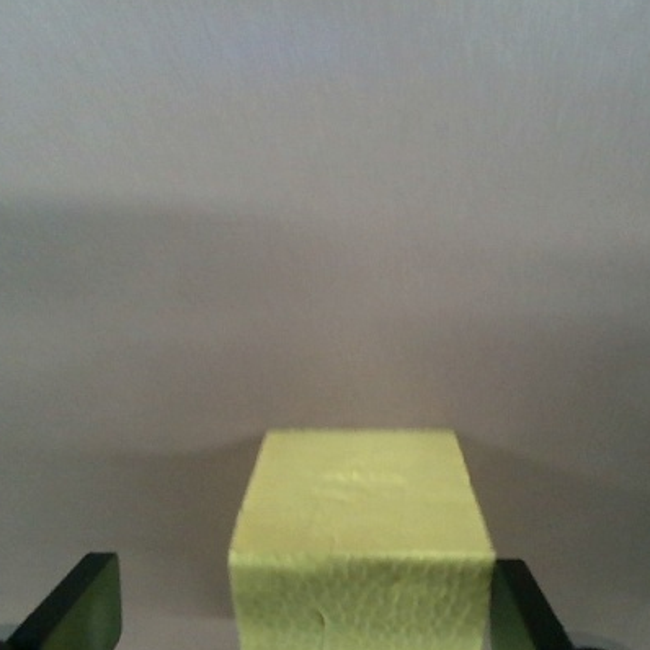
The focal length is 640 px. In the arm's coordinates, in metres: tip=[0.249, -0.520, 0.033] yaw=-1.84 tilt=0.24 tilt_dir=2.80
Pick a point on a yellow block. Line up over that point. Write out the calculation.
Yellow block: pixel (358, 582)
Spot straight below the gripper: (306, 590)
Gap right in the image ≈ 0.014 m
Gap up in the image ≈ 0.018 m
Image right, in the arm's axes = (cos(yaw), sin(yaw)) = (cos(-1.84), sin(-1.84)) = (-0.266, -0.964)
Image up, in the arm's axes = (-sin(yaw), cos(yaw)) = (0.964, -0.266)
Move = gap right × image right + gap up × image up = 0.014 × (-0.266, -0.964) + 0.018 × (0.964, -0.266) = (0.014, -0.018) m
Goal = tip + move = (0.249, -0.520) + (0.014, -0.018) = (0.263, -0.538) m
Distance to move = √(0.014² + (-0.018)²) = 0.023 m
Lined up before the move (within 0.02 m)? 0.023 ≥ 0.02, so no
